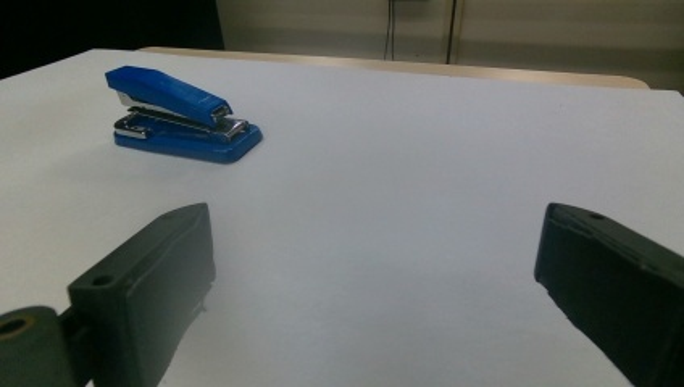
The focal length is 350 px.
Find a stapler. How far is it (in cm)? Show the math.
Pixel: (176, 124)
Endpoints: (175, 154), (187, 84)
Size in pixels = sqrt((187 - 175)^2 + (154 - 84)^2) = 71 px
True size: about 5.7 cm
Distance = focal length * true size / size in pixels = 350 * 5.7 / 71 = 28.1 cm
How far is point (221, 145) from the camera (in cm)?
27.2
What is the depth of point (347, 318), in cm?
15.9
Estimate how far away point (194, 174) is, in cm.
26.2
